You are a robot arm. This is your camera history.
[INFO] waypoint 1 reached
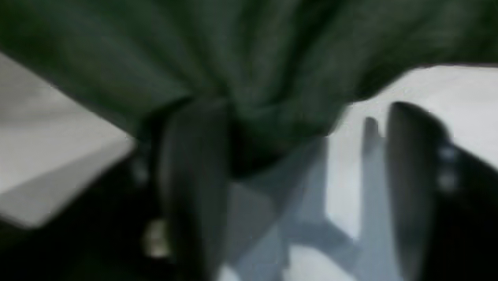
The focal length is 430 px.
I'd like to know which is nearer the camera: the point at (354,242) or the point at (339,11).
The point at (339,11)
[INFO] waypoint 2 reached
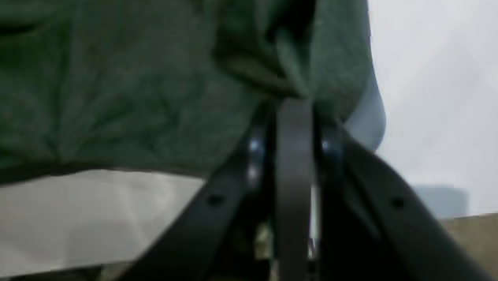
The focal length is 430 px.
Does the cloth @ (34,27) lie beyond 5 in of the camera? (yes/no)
Yes
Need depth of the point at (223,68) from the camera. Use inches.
Roughly 7.7 in
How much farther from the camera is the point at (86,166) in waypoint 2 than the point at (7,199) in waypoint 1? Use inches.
2.4 in
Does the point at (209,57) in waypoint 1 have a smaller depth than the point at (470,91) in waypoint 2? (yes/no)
Yes
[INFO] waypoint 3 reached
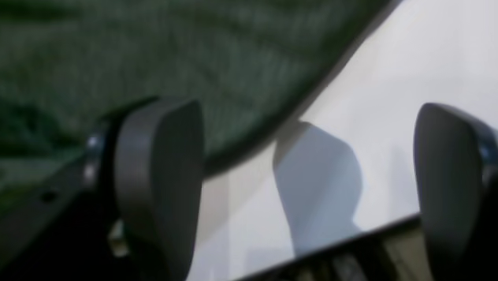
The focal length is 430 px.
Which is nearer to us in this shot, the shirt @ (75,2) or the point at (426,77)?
The point at (426,77)
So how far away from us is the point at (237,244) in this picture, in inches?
Roughly 7.1 in
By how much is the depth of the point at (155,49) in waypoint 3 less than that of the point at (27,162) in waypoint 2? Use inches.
3.5 in
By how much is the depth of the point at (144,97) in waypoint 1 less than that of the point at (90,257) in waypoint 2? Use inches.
4.4 in
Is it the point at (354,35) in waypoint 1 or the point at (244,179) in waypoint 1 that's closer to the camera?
The point at (354,35) in waypoint 1
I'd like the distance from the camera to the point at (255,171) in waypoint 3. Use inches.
Roughly 6.8 in
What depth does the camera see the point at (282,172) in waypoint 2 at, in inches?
Roughly 3.6 in
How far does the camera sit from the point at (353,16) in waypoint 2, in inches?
Roughly 6.7 in
